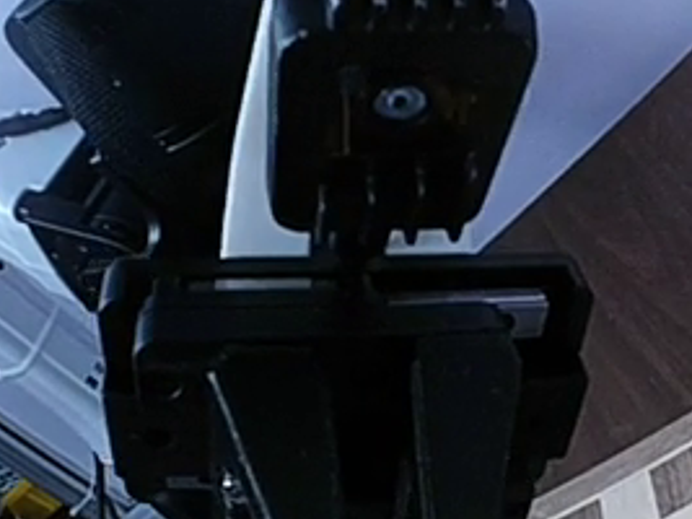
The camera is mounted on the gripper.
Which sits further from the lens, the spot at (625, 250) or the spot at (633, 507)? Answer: The spot at (625, 250) is deeper.
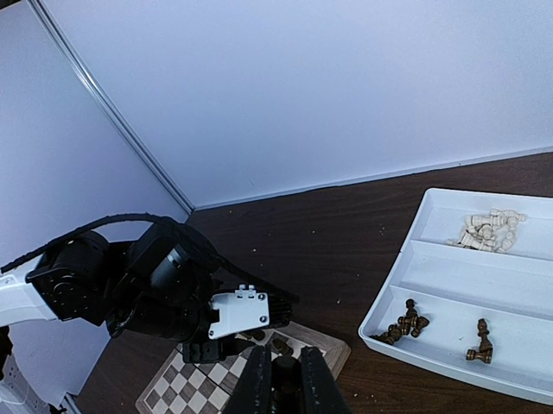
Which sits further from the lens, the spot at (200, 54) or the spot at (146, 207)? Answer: The spot at (146, 207) is deeper.
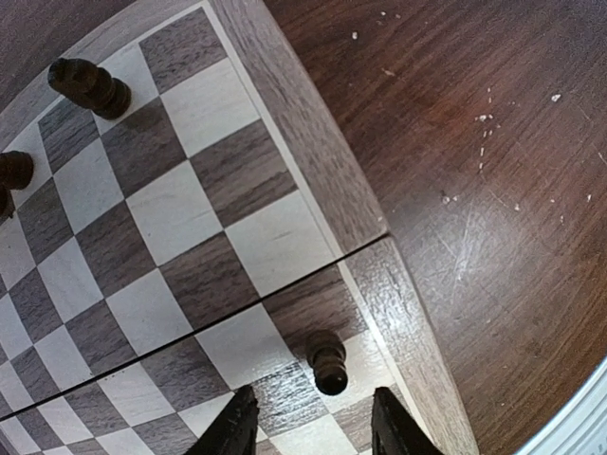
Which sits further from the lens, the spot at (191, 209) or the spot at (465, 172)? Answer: The spot at (465, 172) is deeper.
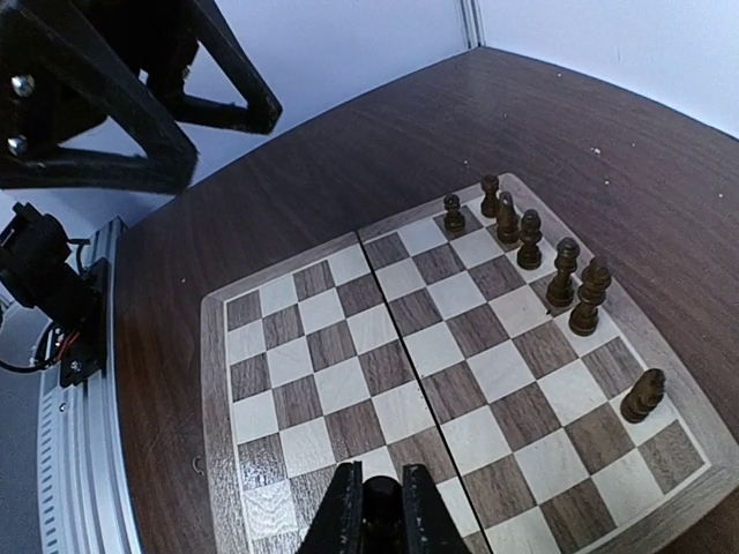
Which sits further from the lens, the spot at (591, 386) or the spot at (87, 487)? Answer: The spot at (87, 487) is deeper.
